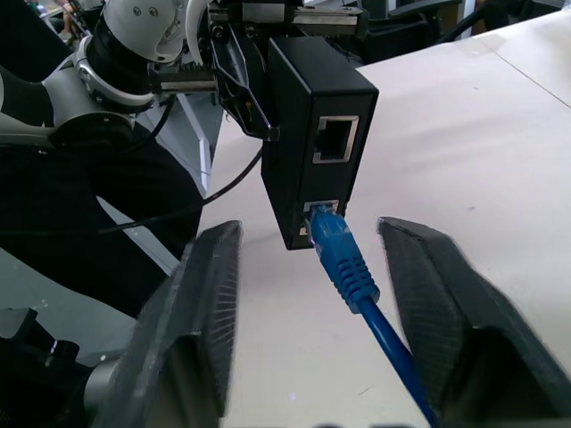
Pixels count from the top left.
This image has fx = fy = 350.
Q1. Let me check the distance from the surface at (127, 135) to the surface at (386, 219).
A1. 11.1 inches

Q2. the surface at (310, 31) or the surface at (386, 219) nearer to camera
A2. the surface at (386, 219)

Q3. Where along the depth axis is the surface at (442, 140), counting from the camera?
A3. 13.8 inches

